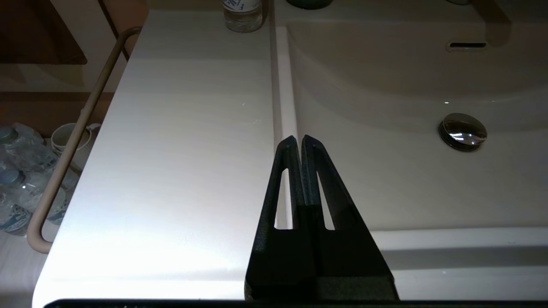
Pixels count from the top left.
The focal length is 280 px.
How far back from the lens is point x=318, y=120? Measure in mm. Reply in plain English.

From where the picture was taken, point x=318, y=120 is about 396 mm away.

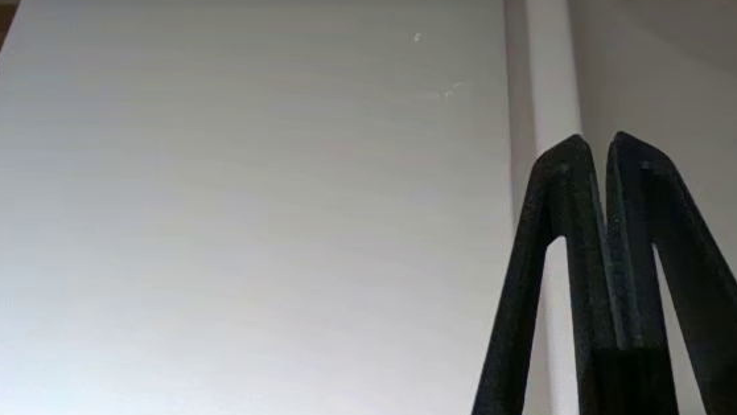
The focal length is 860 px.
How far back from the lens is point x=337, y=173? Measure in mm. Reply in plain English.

From where the picture was taken, point x=337, y=173 is about 337 mm away.

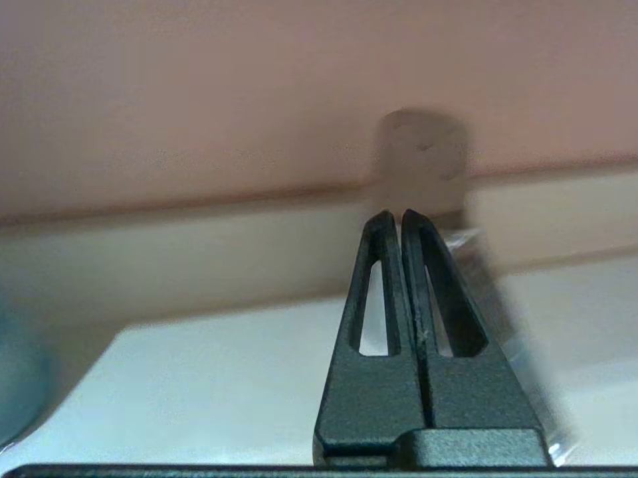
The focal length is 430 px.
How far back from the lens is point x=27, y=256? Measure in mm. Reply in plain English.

From where the picture was taken, point x=27, y=256 is about 286 mm away.

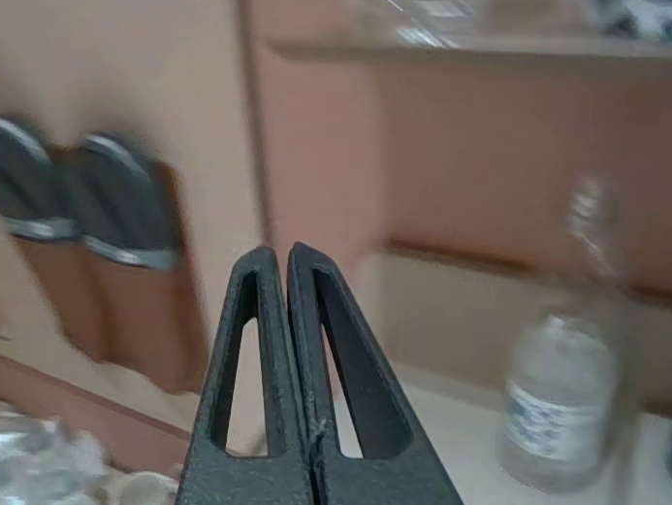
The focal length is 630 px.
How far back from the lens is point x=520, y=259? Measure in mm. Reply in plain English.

From where the picture was taken, point x=520, y=259 is about 476 mm away.

